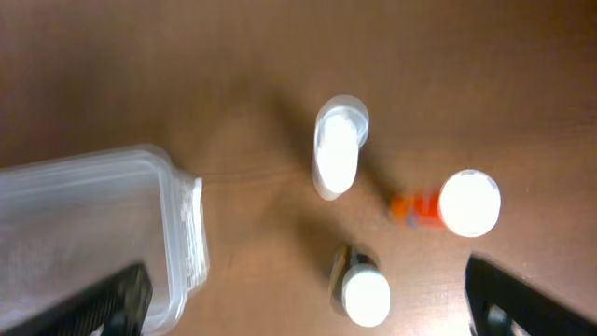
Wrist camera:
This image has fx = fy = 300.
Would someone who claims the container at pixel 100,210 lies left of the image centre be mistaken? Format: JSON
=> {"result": "no"}
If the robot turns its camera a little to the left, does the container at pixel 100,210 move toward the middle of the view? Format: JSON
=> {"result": "yes"}
